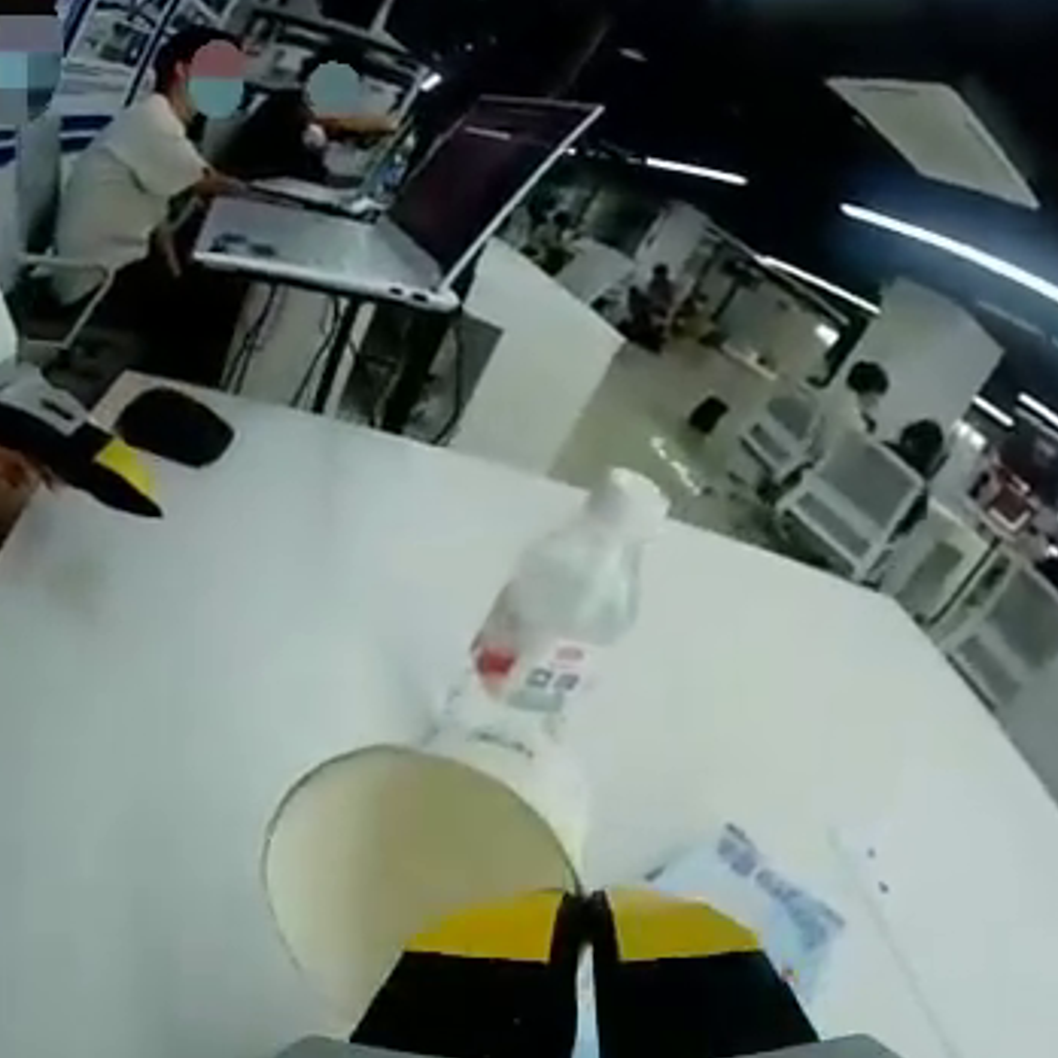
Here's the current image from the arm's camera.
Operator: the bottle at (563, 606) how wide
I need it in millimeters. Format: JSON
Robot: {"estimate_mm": 53}
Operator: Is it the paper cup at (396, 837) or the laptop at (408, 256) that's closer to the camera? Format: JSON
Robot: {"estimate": "paper cup"}
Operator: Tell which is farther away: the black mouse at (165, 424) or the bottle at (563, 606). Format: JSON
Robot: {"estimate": "black mouse"}
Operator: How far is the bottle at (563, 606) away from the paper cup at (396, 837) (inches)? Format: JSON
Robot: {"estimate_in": 6.4}
